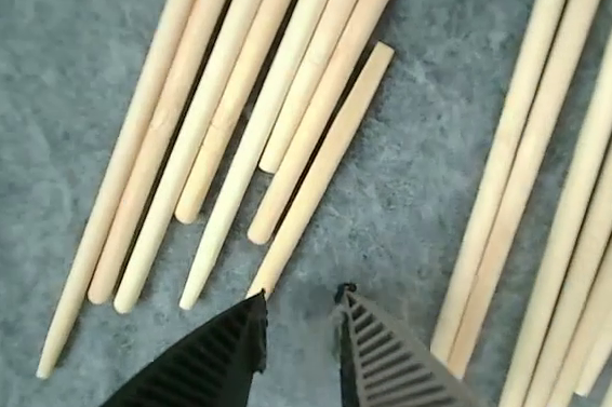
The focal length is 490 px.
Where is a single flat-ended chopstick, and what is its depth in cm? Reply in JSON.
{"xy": [319, 171], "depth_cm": 11.8}
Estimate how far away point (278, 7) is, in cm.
10.3
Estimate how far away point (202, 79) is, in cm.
11.0
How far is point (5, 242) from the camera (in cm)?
13.3
